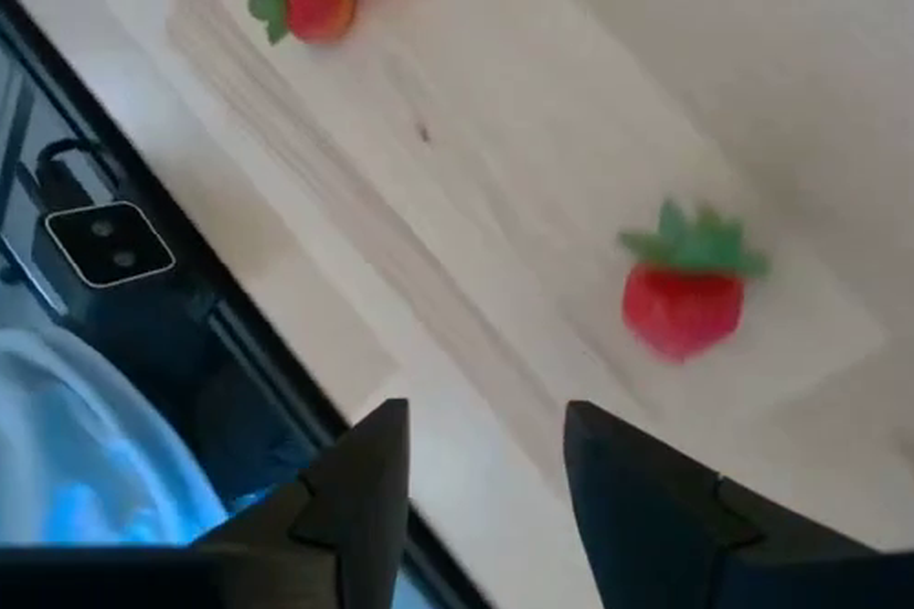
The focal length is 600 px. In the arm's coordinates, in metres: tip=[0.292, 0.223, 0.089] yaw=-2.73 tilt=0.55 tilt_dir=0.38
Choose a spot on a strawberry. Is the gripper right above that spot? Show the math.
Strawberry: pixel (693, 267)
Spot straight below the gripper: (620, 310)
Error right in the image ≈ 0.016 m
Error up in the image ≈ 0.012 m
Image right, in the arm's axes = (cos(yaw), sin(yaw)) = (cos(-2.73), sin(-2.73)) = (-0.916, -0.400)
Image up, in the arm's axes = (-sin(yaw), cos(yaw)) = (0.400, -0.916)
Move = error right · image right + error up · image up = 0.016 · (-0.916, -0.400) + 0.012 · (0.400, -0.916) = (-0.010, -0.017) m
Target = tip + move = (0.292, 0.223) + (-0.010, -0.017) = (0.282, 0.206) m
Distance to move = √((-0.010)² + (-0.017)²) = 0.01972 m
Lined up (within 0.02 m)? 0.01972 < 0.02, so yes
